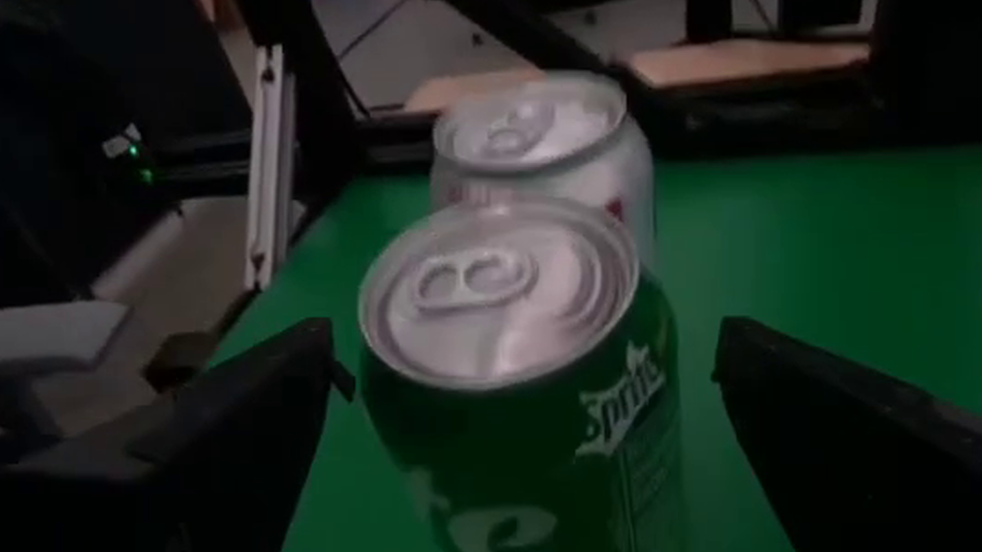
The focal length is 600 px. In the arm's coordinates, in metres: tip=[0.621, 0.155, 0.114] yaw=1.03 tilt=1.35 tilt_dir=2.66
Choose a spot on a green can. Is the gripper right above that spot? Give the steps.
Green can: pixel (513, 391)
Going straight down, the gripper lands at: (521, 343)
Error right in the picture: about -0.001 m
Error up in the picture: about -0.017 m
Picture right, in the arm's axes = (cos(yaw), sin(yaw)) = (cos(1.03), sin(1.03)) = (0.515, 0.857)
Picture up, in the arm's axes = (-sin(yaw), cos(yaw)) = (-0.857, 0.515)
Move = error right * picture right + error up * picture up = -0.001 * (0.515, 0.857) + (-0.017) * (-0.857, 0.515) = (0.014, -0.010) m
Target = tip + move = (0.621, 0.155) + (0.014, -0.010) = (0.635, 0.145) m
Distance to move = sqrt(0.014^2 + (-0.010)^2) = 0.017 m
Lined up (within 0.02 m)? 0.017 < 0.02, so yes
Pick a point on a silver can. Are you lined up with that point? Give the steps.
Silver can: pixel (545, 134)
Going straight down, the gripper lands at: (521, 343)
Error right in the picture: about 0.014 m
Error up in the picture: about 0.072 m
Picture right, in the arm's axes = (cos(yaw), sin(yaw)) = (cos(1.03), sin(1.03)) = (0.515, 0.857)
Picture up, in the arm's axes = (-sin(yaw), cos(yaw)) = (-0.857, 0.515)
Move = error right * picture right + error up * picture up = 0.014 * (0.515, 0.857) + 0.072 * (-0.857, 0.515) = (-0.054, 0.049) m
Target = tip + move = (0.621, 0.155) + (-0.054, 0.049) = (0.567, 0.204) m
Distance to move = sqrt((-0.054)^2 + 0.049^2) = 0.073 m
Lined up (within 0.02 m)? 0.073 >= 0.02, so no
